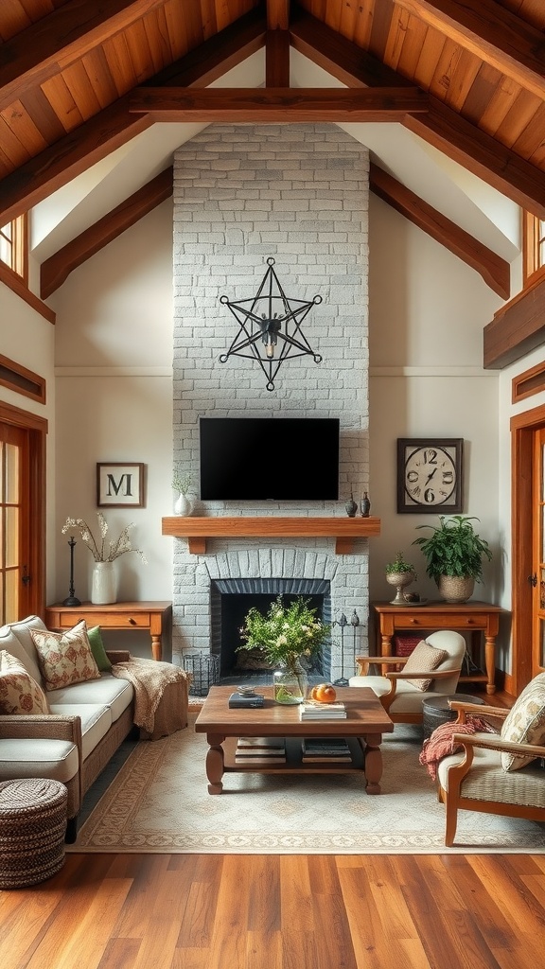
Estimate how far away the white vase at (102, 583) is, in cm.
635.5
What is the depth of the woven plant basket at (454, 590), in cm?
642.6
